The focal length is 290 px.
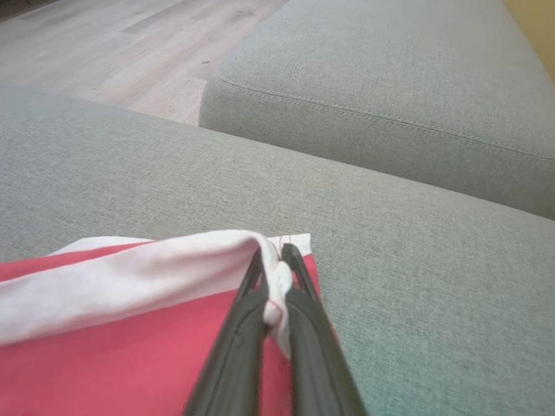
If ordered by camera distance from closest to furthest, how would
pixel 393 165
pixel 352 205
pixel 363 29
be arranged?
pixel 352 205 → pixel 393 165 → pixel 363 29

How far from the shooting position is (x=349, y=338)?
0.135m

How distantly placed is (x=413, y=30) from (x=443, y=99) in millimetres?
203

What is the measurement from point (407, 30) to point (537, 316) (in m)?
0.510

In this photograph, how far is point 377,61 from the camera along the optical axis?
1.395 ft

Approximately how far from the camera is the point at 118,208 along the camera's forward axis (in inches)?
7.53

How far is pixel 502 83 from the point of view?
1.350 ft

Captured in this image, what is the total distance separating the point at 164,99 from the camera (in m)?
1.044

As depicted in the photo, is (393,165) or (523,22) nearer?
(393,165)

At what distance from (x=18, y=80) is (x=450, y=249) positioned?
1.599 metres

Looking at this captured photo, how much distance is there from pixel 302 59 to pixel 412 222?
33.2cm

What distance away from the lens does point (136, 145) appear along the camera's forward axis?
0.247m

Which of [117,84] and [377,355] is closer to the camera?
[377,355]

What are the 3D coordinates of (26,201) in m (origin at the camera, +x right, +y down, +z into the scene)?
(-0.175, -0.005, 0.192)

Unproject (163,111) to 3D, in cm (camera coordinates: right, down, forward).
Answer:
(-38.6, -32.8, 98.6)

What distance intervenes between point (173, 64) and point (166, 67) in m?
0.040

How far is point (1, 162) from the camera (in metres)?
0.221

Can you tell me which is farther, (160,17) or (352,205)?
(160,17)

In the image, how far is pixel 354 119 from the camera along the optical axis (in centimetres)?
39.2

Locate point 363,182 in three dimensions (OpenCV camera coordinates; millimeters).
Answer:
(69, -20, 233)

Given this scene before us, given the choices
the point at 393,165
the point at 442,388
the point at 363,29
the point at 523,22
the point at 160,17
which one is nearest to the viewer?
the point at 442,388

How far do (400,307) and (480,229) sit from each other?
0.100 meters

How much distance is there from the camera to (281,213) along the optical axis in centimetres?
19.5
